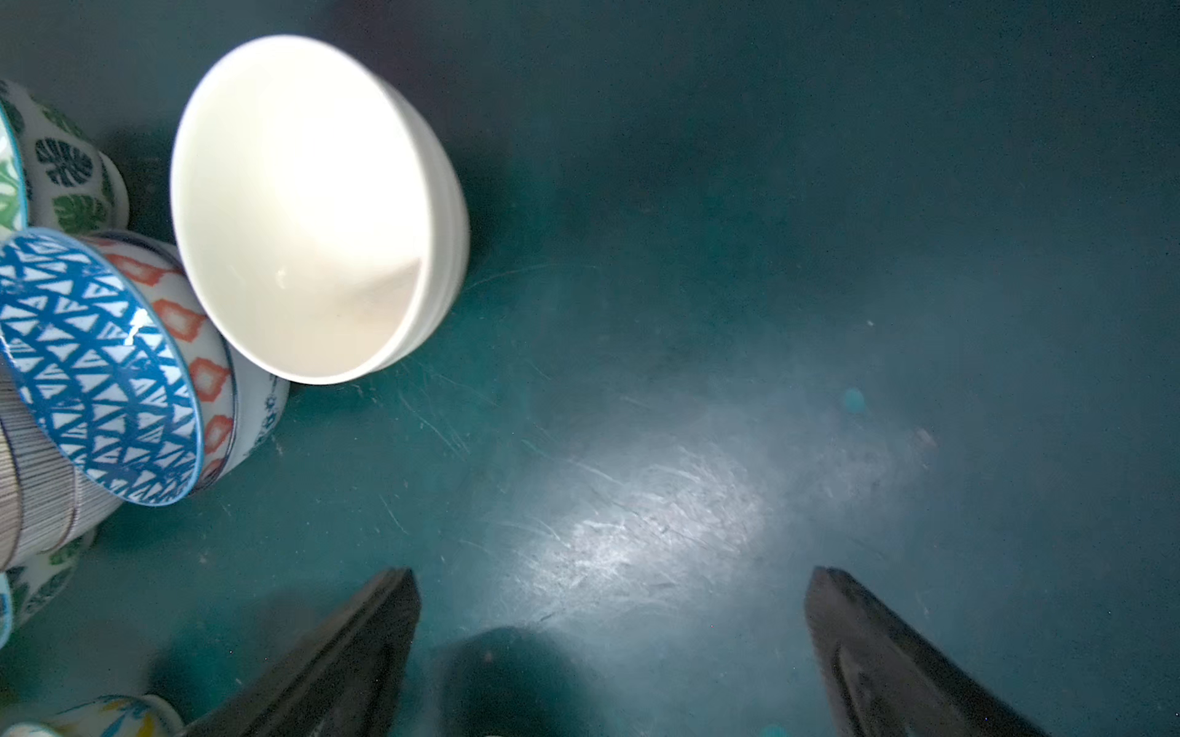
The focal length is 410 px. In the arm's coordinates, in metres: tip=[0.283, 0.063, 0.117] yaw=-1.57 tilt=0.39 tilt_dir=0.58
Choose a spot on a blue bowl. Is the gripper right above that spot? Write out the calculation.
Blue bowl: at (141, 395)
Where the gripper would land: (649, 438)
Gap right in the image ~ -0.200 m
Gap up in the image ~ 0.026 m
Image right, in the arm's axes = (cos(yaw), sin(yaw)) = (cos(-1.57), sin(-1.57)) = (0.001, -1.000)
Image up, in the arm's axes = (-sin(yaw), cos(yaw)) = (1.000, 0.001)
Move = gap right * image right + gap up * image up = -0.200 * (0.001, -1.000) + 0.026 * (1.000, 0.001) = (0.026, 0.200) m
New position = tip + move = (0.283, 0.063) + (0.026, 0.200) = (0.309, 0.263) m
Distance to move = sqrt(0.026**2 + 0.200**2) = 0.202 m
Lined up (within 0.02 m)? 0.202 >= 0.02, so no
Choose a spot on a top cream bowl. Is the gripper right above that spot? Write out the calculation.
Top cream bowl: at (321, 210)
Where the gripper would land: (649, 438)
Gap right in the image ~ -0.143 m
Gap up in the image ~ 0.099 m
Image right, in the arm's axes = (cos(yaw), sin(yaw)) = (cos(-1.57), sin(-1.57)) = (0.001, -1.000)
Image up, in the arm's axes = (-sin(yaw), cos(yaw)) = (1.000, 0.001)
Move = gap right * image right + gap up * image up = -0.143 * (0.001, -1.000) + 0.099 * (1.000, 0.001) = (0.099, 0.143) m
New position = tip + move = (0.283, 0.063) + (0.099, 0.143) = (0.382, 0.206) m
Distance to move = sqrt(0.099**2 + 0.143**2) = 0.174 m
Lined up (within 0.02 m)? 0.174 >= 0.02, so no
